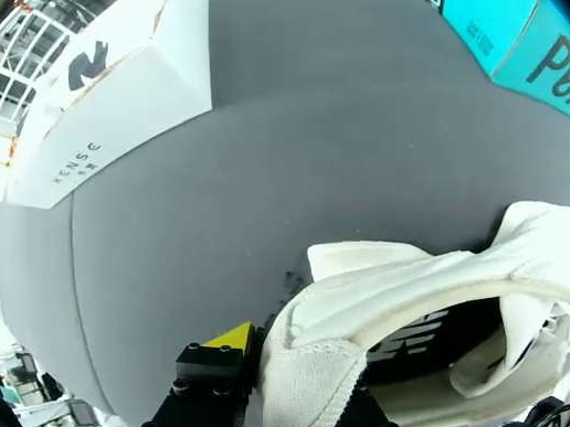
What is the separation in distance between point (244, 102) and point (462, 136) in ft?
0.648

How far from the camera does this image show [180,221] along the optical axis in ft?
0.623

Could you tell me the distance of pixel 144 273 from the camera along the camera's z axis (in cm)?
19.2

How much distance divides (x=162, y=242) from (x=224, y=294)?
0.077 metres

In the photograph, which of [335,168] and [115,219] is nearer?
[335,168]

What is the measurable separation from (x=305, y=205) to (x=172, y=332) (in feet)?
0.544

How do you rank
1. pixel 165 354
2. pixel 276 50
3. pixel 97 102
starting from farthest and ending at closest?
pixel 276 50, pixel 165 354, pixel 97 102

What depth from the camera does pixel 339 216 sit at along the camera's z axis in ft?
0.540

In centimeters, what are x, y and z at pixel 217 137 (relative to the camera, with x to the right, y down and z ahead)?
(-5.9, -6.9, 19.4)

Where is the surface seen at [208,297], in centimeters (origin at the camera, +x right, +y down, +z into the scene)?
(-6.3, 6.8, 17.5)

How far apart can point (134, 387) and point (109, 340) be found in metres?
0.068

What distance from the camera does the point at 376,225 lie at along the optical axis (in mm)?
159

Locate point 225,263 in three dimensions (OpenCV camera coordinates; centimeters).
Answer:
(-4.6, 3.9, 17.6)

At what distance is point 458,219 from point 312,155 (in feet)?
0.418

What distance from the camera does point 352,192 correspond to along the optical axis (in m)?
0.165

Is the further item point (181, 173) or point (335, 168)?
point (181, 173)

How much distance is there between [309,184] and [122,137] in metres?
0.195

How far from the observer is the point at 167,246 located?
0.190 metres

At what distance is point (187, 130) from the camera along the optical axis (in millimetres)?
203

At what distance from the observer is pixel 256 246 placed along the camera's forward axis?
173 millimetres

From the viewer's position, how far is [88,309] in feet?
0.681

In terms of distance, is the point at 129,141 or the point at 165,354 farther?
the point at 129,141

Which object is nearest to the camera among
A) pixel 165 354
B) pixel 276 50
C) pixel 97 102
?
pixel 97 102
